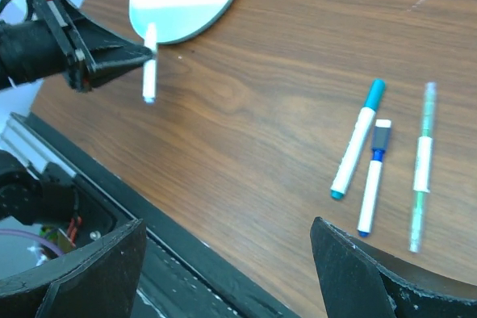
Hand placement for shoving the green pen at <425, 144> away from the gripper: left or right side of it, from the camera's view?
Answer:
left
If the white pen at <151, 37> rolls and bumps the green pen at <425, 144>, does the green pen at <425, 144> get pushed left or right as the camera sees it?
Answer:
right
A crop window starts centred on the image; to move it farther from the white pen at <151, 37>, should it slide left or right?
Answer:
right
